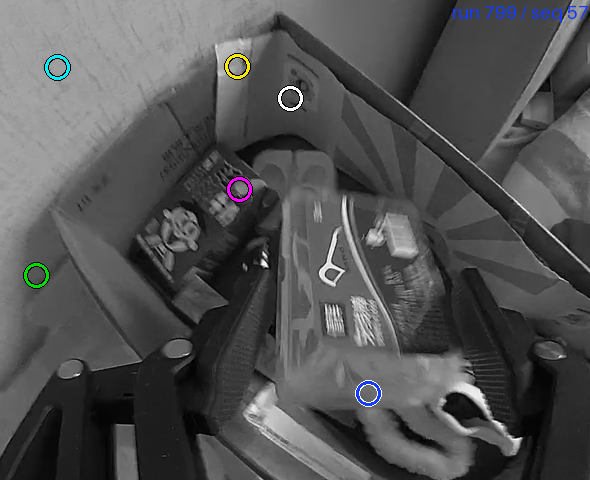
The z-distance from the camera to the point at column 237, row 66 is 20.6 cm.
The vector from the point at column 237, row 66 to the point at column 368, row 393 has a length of 18.4 cm.
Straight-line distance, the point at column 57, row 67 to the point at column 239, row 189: 13.2 cm.
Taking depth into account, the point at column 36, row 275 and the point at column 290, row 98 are 21.1 cm apart.
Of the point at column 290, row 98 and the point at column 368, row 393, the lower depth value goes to the point at column 368, row 393.
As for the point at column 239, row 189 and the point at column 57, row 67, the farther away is the point at column 239, row 189.
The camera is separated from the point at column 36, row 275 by 22.2 cm.
